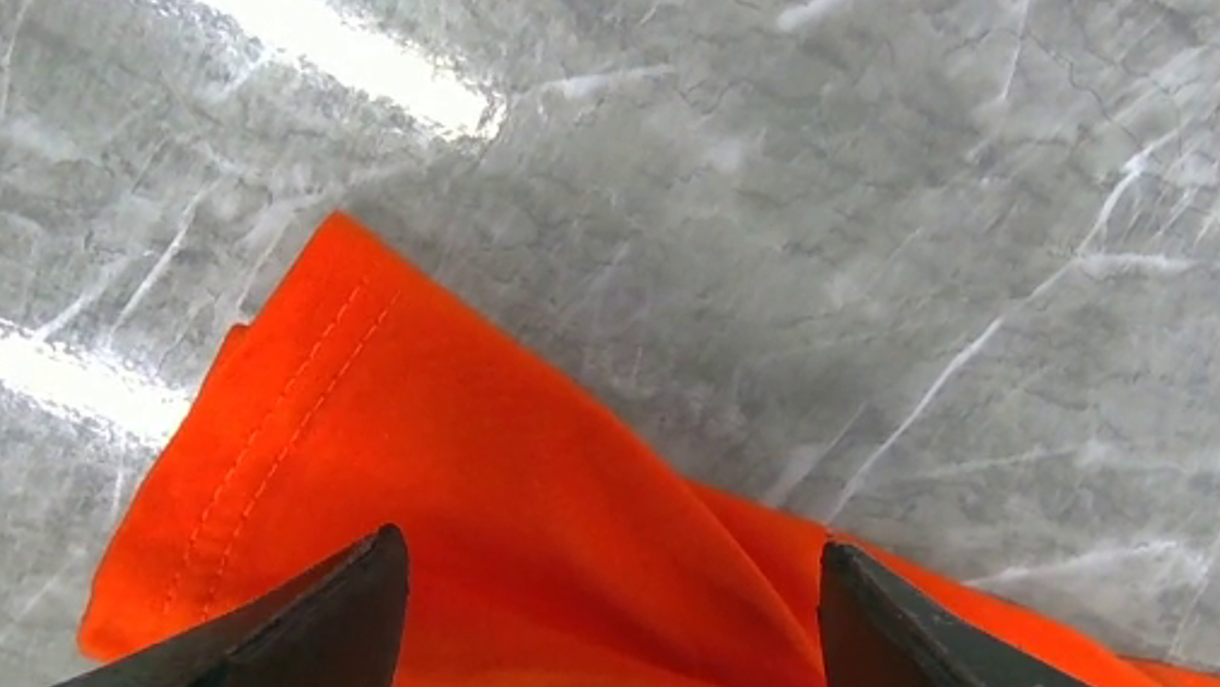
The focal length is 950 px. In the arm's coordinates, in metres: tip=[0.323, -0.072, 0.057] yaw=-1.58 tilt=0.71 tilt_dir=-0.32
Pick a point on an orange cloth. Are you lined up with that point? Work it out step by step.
Orange cloth: pixel (579, 661)
Where the gripper would land if lowered straight down: (573, 502)
Gap right in the picture ≈ 0.000 m
Gap up in the picture ≈ -0.032 m
Picture right, in the arm's axes = (cos(yaw), sin(yaw)) = (cos(-1.58), sin(-1.58)) = (-0.009, -1.000)
Picture up, in the arm's axes = (-sin(yaw), cos(yaw)) = (1.000, -0.009)
Move = gap right · picture right + gap up · picture up = 0.000 · (-0.009, -1.000) + (-0.032) · (1.000, -0.009) = (-0.032, 0.000) m
New position = tip + move = (0.323, -0.072) + (-0.032, 0.000) = (0.291, -0.072) m
Length of the move = √((-0.032)² + 0.000²) = 0.032 m
Lined up (within 0.02 m)? 0.032 ≥ 0.02, so no
